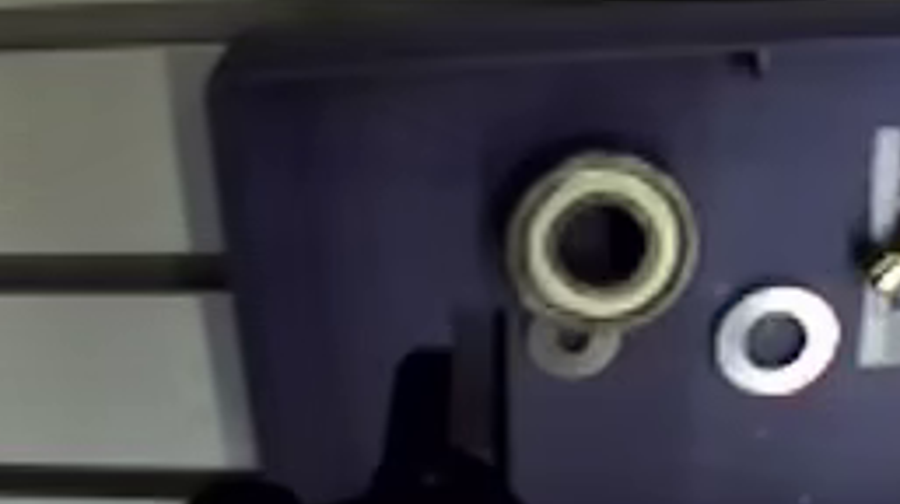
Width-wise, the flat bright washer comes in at 1.0 inches.
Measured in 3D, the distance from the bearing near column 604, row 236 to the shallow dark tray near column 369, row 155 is 1.8 inches.
